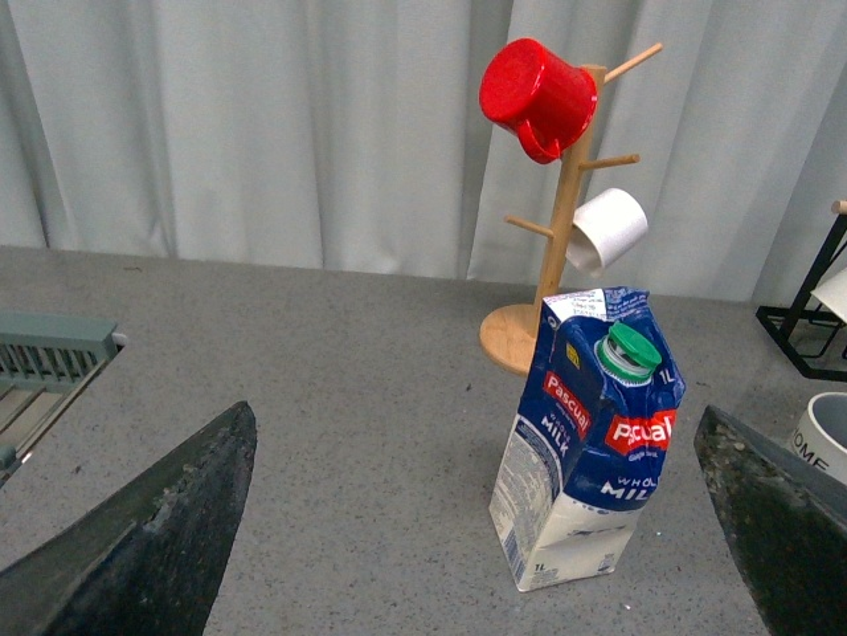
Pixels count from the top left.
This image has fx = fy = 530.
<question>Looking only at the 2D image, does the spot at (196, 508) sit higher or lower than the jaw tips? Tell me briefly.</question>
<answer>The spot at (196, 508) is lower in the 2D image.</answer>
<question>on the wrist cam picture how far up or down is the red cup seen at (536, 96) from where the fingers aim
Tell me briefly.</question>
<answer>Shift 0.019 metres up to line up.</answer>
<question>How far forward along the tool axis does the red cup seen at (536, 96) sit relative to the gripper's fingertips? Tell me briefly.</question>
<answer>0.347 metres more.</answer>
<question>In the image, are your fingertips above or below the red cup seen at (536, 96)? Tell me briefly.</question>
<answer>The fingertips appear below the red cup seen at (536, 96) in the image.</answer>
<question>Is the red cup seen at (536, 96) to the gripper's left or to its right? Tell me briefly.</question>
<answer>Right for the red cup seen at (536, 96).</answer>
